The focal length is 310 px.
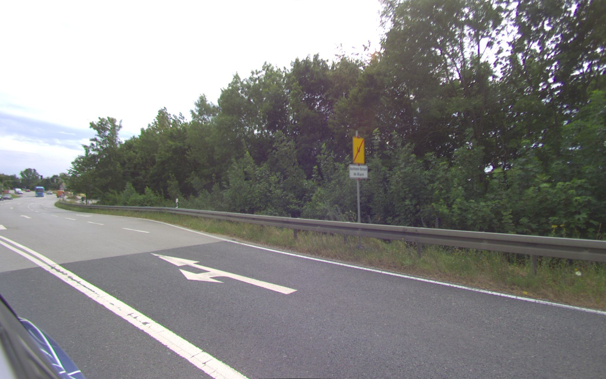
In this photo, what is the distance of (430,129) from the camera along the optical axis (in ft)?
50.8

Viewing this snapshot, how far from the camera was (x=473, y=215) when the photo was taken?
7322 millimetres

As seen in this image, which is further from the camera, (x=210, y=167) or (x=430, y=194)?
(x=210, y=167)

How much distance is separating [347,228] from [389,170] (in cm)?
268

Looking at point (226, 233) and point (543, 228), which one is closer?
point (543, 228)

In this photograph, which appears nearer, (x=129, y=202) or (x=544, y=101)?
(x=544, y=101)

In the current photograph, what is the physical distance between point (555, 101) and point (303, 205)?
10671 mm

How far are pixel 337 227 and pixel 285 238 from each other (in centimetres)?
224

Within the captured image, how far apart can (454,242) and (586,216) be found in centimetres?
270

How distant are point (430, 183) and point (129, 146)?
1868 inches

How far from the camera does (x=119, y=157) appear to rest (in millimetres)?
45752

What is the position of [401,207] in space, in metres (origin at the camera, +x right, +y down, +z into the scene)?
(3.08, 0.57, 9.37)

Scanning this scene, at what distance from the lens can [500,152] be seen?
17679 millimetres

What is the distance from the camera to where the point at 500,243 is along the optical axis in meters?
5.30

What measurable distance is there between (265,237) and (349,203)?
295 cm

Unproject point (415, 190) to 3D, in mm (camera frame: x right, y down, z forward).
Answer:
(3337, 58, 8941)

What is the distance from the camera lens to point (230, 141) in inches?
897

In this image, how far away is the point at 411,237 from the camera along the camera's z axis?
6423mm

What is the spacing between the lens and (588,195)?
6.18 meters

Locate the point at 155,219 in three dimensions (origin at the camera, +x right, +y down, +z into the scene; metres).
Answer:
(-9.16, 1.96, 20.24)

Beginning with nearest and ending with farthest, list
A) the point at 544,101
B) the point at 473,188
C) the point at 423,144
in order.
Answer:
the point at 473,188
the point at 544,101
the point at 423,144

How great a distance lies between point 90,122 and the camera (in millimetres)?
36970

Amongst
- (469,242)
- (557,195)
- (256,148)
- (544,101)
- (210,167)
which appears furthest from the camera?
(210,167)
